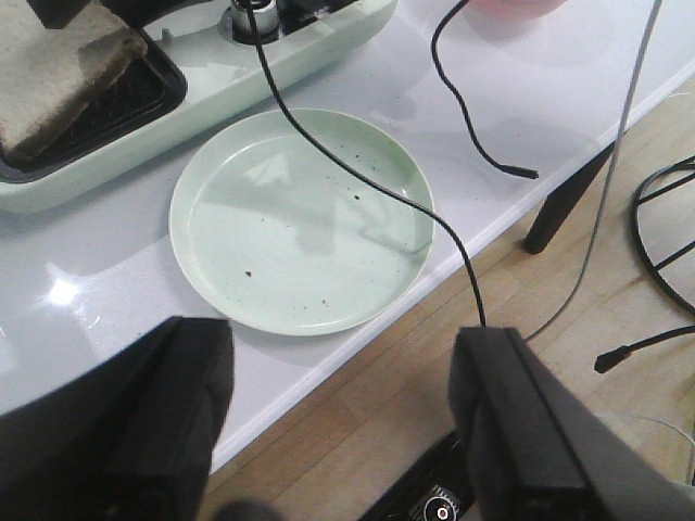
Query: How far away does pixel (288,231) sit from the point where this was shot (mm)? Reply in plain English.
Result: In camera coordinates, pixel (288,231) has a depth of 384 millimeters.
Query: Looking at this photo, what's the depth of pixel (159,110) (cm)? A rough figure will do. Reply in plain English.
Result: Relative to the camera, pixel (159,110) sits at a depth of 36 centimeters.
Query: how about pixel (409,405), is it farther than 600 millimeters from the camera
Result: Yes.
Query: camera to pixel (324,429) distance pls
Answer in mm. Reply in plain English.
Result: Pixel (324,429) has a depth from the camera of 1058 millimeters.
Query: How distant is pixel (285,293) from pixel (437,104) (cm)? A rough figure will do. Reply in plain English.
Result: The direct distance between pixel (437,104) and pixel (285,293) works out to 22 centimeters.
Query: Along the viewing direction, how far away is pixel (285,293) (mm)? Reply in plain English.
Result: The range from the camera to pixel (285,293) is 361 millimeters.
